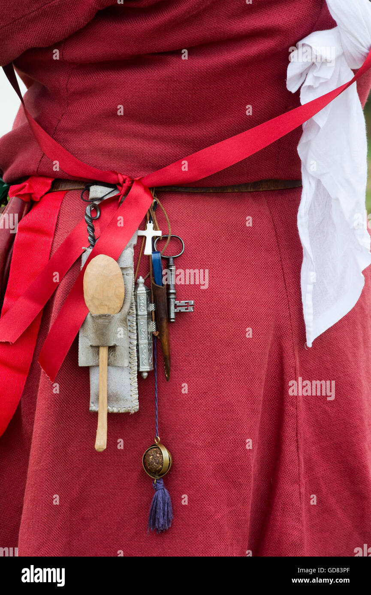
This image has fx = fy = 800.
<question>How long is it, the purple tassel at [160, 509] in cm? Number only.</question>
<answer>5.9</answer>
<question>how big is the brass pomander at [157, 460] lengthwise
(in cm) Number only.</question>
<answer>4.7</answer>
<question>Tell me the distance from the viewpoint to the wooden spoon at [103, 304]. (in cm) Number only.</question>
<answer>81.4</answer>
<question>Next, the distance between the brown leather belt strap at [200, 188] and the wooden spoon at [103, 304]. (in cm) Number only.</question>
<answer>21.1</answer>
